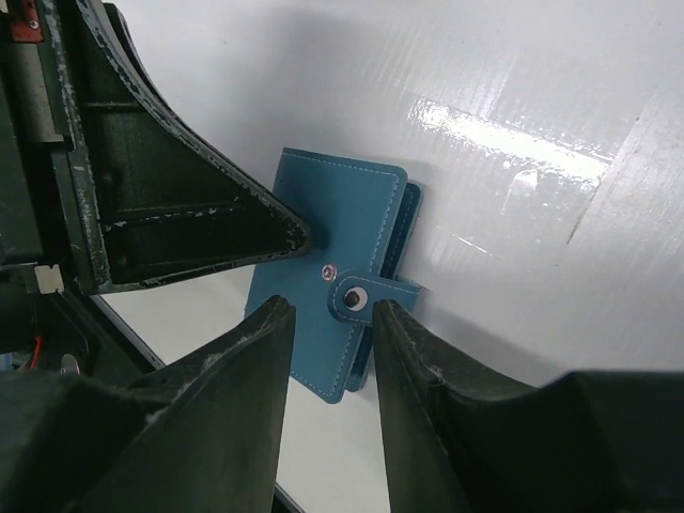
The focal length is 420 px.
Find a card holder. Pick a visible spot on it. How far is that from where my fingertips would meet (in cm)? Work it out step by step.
Where the fingertips would meet: pixel (333, 310), depth ≈ 14.9 cm
Card holder: pixel (359, 205), depth ≈ 18.0 cm
Forward = object depth - fingertip depth = 18.0 - 14.9 = 3.1 cm
Right of the fingertips ≈ 1.0 cm
Down from the fingertips ≈ -4.1 cm
Straight-line distance = sqrt(forward^2 + right^2 + down^2) = sqrt(3.1^2 + 1.0^2 + (-4.1)^2) = 5.2 cm
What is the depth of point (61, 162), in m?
0.124
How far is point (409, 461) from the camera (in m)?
0.078
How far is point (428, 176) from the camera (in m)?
0.183
